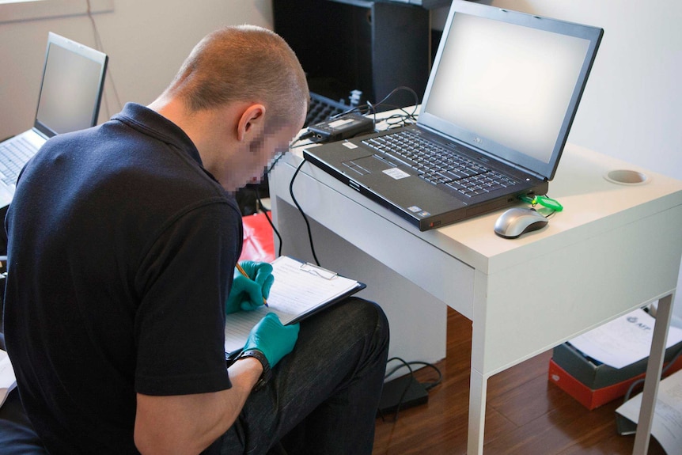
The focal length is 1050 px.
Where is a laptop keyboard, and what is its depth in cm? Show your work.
Position in the image: (440, 164)
Edge pixels: (364, 140), (514, 184)
Size in pixels = √((514 − 364)² + (184 − 140)²) = 156 px
Actual size ≈ 27.0 cm
Distance = focal length × actual size ÷ size in pixels = 1050 × 27.0 ÷ 156 = 181.7 cm
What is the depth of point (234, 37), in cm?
155.7
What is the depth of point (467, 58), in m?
1.899
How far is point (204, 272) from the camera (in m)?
1.381
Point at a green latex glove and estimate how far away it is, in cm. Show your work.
Position in the image: (272, 338)
Edge pixels: (246, 342), (297, 335)
Size in pixels = √((297 − 246)² + (342 − 335)²) = 51 px
Actual size ≈ 8.3 cm
Distance = focal length × actual size ÷ size in pixels = 1050 × 8.3 ÷ 51 = 170.9 cm
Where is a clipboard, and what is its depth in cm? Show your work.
Position in the image: (291, 298)
Edge pixels: (225, 331), (358, 281)
Size in pixels = √((358 − 225)² + (331 − 281)²) = 142 px
Actual size ≈ 24.8 cm
Distance = focal length × actual size ÷ size in pixels = 1050 × 24.8 ÷ 142 = 183.4 cm
